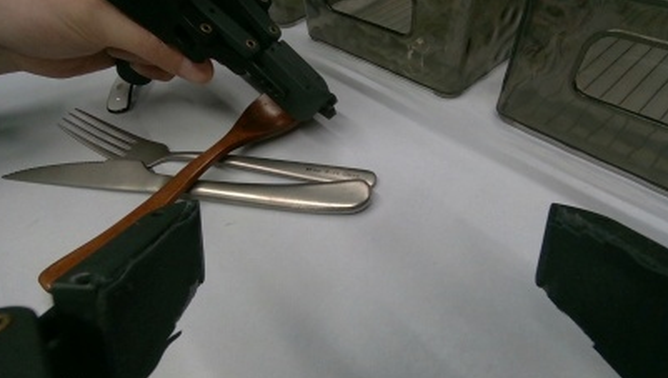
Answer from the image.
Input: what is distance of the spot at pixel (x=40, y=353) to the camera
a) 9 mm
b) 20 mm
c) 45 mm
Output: c) 45 mm
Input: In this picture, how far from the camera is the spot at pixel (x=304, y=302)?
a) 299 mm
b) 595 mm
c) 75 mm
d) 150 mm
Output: d) 150 mm
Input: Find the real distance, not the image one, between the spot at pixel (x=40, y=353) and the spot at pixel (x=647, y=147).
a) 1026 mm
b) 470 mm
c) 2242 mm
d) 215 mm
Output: d) 215 mm
